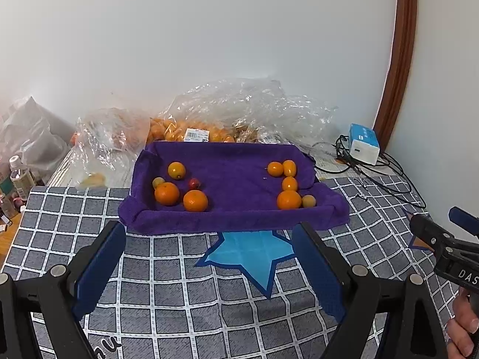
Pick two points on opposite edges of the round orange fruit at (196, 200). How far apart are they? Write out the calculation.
True span ≈ 3.9 cm
Opposite edges: (182, 200), (207, 200)
Span in the image = 207 − 182 = 25 px
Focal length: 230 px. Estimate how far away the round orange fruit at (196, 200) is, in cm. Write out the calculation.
Distance = focal length × true span ÷ span in the image = 230 × 3.9 ÷ 25 = 35.9 cm
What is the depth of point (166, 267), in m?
0.280
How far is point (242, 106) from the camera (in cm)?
56.5
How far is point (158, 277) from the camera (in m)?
0.266
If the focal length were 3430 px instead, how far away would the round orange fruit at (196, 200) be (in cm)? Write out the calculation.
Distance = focal length × true span ÷ span in the image = 3430 × 3.9 ÷ 25 = 535.1 cm
